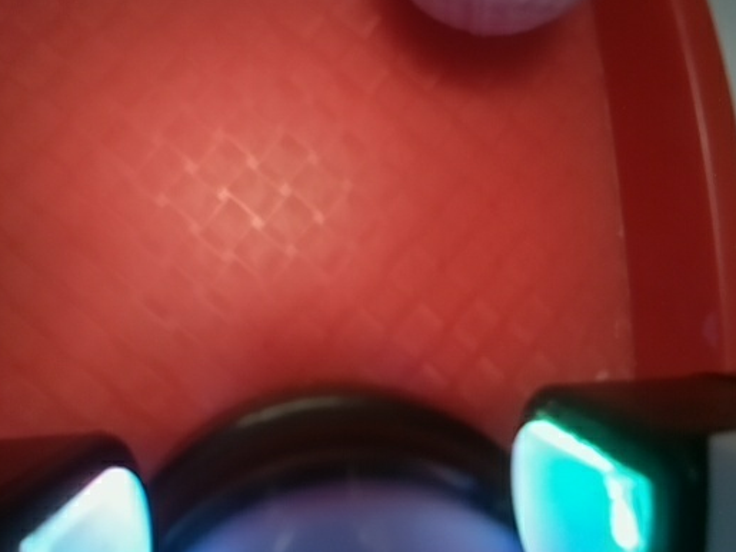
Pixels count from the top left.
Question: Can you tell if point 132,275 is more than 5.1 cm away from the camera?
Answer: Yes.

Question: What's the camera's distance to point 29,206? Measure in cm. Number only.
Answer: 8.3

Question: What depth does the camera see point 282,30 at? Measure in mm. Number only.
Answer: 91

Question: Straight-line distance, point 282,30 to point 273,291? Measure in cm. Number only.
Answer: 5.1

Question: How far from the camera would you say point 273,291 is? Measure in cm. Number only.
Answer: 9.0

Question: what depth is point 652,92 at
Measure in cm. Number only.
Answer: 9.2

